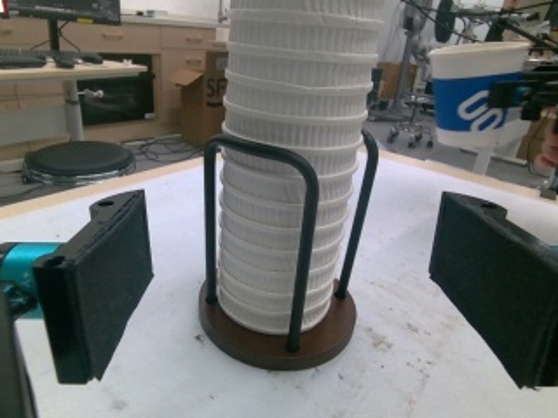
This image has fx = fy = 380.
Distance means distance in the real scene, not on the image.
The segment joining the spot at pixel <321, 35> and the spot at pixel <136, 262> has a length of 12.6 centimetres.
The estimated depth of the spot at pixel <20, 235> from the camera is 32.0 centimetres.
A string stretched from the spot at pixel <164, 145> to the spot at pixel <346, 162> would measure 267.1 centimetres.
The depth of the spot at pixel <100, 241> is 7.1 centimetres.
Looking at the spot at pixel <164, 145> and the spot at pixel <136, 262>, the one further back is the spot at pixel <164, 145>.
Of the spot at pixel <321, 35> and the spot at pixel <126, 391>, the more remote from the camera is the spot at pixel <126, 391>.
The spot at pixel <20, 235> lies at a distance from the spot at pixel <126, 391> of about 20.6 centimetres.
